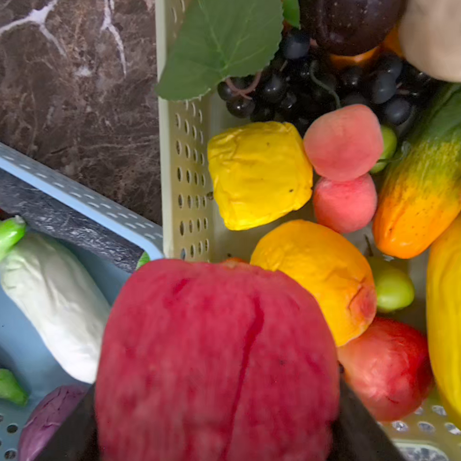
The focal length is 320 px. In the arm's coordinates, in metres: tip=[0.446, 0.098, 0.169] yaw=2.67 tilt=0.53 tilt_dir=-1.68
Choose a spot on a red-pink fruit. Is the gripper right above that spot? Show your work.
Red-pink fruit: at (217, 383)
Going straight down, the gripper lands at: (215, 383)
Error right in the image: about 0.007 m
Error up in the image: about 0.016 m
Image right, in the arm's axes = (cos(yaw), sin(yaw)) = (cos(2.67), sin(2.67)) = (-0.891, 0.454)
Image up, in the arm's axes = (-sin(yaw), cos(yaw)) = (-0.454, -0.891)
Move = error right * image right + error up * image up = 0.007 * (-0.891, 0.454) + 0.016 * (-0.454, -0.891) = (-0.014, -0.011) m
New position = tip + move = (0.446, 0.098) + (-0.014, -0.011) = (0.432, 0.087) m
Length of the move = sqrt((-0.014)^2 + (-0.011)^2) = 0.018 m
Lined up (within 0.02 m)? 0.018 < 0.02, so yes
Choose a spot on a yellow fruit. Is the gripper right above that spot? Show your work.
Yellow fruit: at (305, 250)
Going straight down, the gripper lands at: (215, 383)
Error right in the image: about 0.033 m
Error up in the image: about 0.028 m
Image right, in the arm's axes = (cos(yaw), sin(yaw)) = (cos(2.67), sin(2.67)) = (-0.891, 0.454)
Image up, in the arm's axes = (-sin(yaw), cos(yaw)) = (-0.454, -0.891)
Move = error right * image right + error up * image up = 0.033 * (-0.891, 0.454) + 0.028 * (-0.454, -0.891) = (-0.042, -0.010) m
New position = tip + move = (0.446, 0.098) + (-0.042, -0.010) = (0.404, 0.088) m
Length of the move = sqrt((-0.042)^2 + (-0.010)^2) = 0.043 m
Lined up (within 0.02 m)? 0.043 >= 0.02, so no
